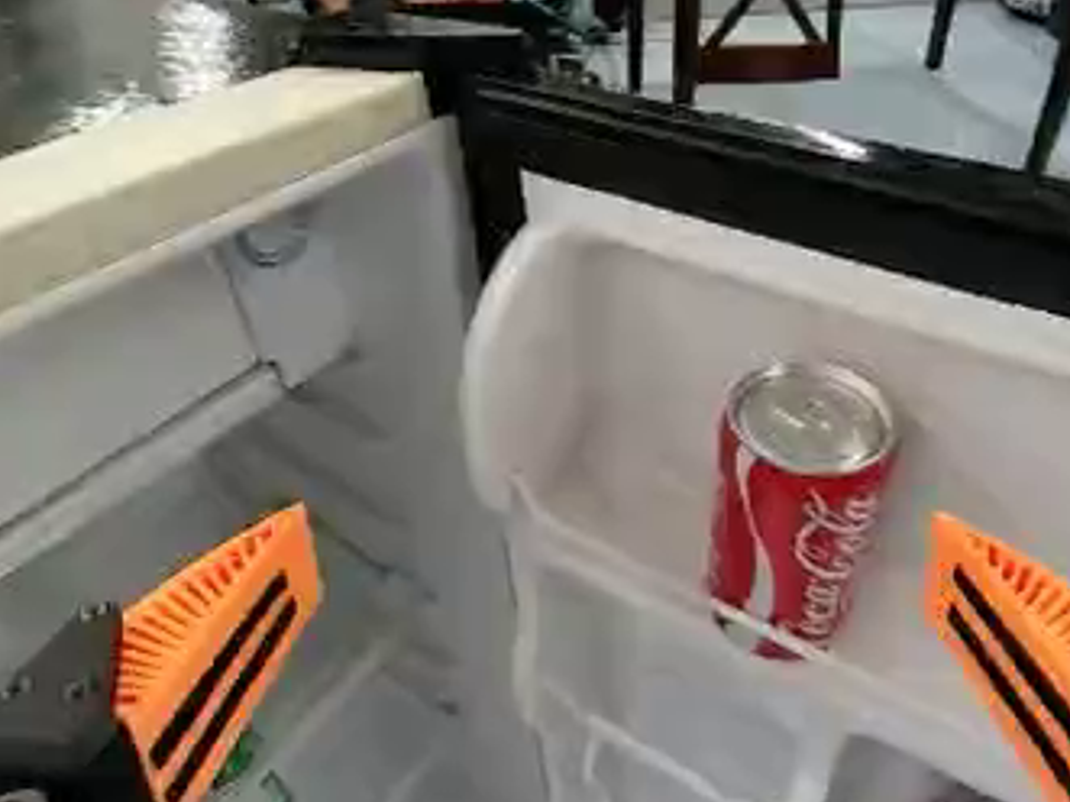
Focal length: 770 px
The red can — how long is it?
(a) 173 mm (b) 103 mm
b

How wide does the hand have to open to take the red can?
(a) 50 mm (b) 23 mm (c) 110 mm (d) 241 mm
a

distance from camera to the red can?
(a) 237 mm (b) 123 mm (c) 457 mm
a

